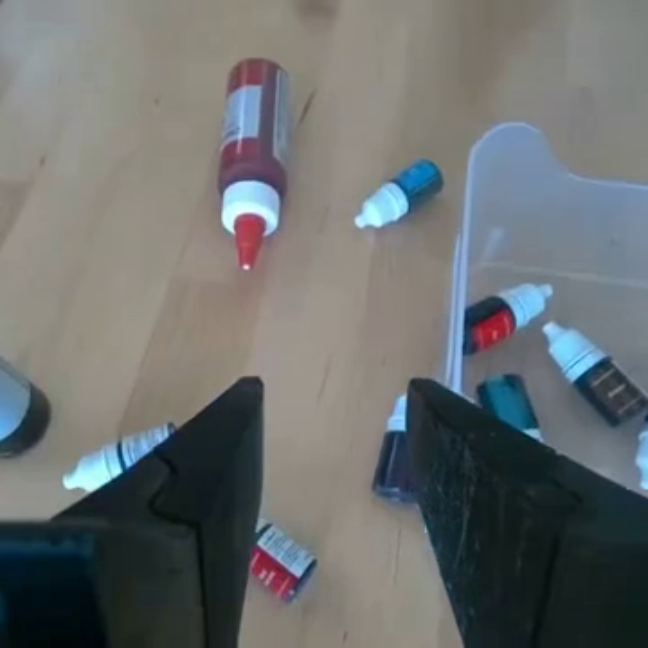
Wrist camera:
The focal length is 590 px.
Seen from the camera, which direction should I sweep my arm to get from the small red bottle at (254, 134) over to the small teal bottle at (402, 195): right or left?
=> Right
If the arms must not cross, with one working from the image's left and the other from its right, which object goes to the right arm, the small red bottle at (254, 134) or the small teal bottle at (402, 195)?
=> The small teal bottle
